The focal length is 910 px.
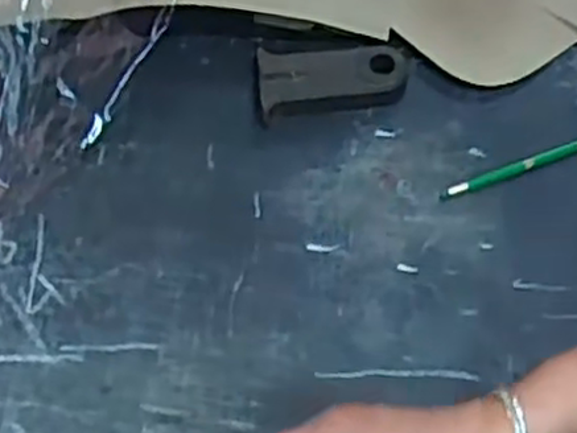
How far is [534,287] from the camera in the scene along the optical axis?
59.9cm

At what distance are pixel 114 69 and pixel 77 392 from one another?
0.778 feet

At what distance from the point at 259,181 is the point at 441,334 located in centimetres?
17.0

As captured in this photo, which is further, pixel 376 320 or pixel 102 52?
pixel 102 52

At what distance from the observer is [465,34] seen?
2.280 feet

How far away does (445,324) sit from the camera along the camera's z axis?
23.30 inches

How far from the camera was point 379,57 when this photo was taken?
2.185 ft

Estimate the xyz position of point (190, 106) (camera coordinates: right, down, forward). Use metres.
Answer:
(-0.073, -0.084, 0.690)

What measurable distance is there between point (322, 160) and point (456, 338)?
0.17 meters

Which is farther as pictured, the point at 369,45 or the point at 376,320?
the point at 369,45

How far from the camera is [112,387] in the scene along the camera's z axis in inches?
23.34

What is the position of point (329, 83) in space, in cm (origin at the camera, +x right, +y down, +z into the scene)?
(3.1, -9.7, 66.0)

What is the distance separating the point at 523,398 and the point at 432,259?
0.568 feet

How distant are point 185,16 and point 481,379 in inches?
14.29

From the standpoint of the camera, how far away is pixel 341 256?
622 mm

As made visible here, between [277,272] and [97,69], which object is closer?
[277,272]

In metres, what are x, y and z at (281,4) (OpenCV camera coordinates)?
(-0.004, -0.161, 0.684)

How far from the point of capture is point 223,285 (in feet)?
2.03

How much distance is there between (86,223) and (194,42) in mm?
172

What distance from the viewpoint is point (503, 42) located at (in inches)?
27.20

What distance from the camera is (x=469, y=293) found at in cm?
60.0
